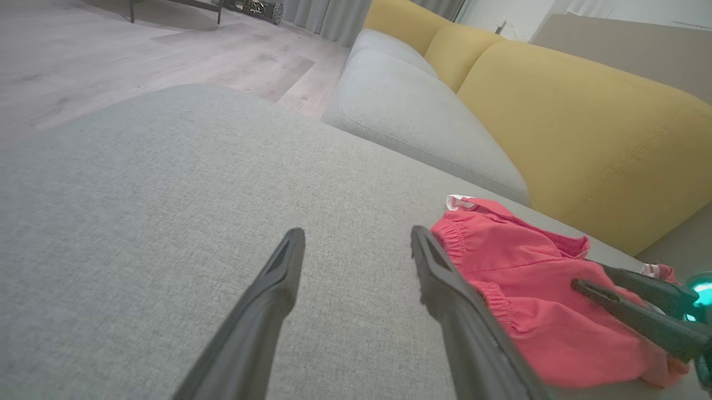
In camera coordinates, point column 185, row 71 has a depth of 119.5 centimetres.
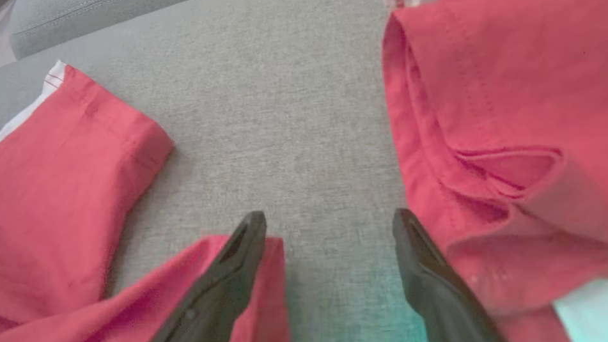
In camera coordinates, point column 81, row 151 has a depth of 17.3 centimetres.
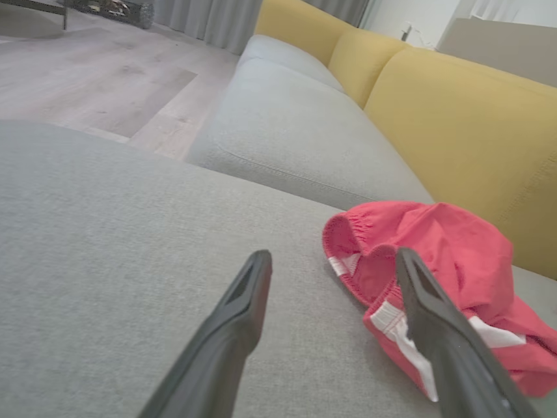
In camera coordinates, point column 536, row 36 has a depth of 100.1 centimetres.
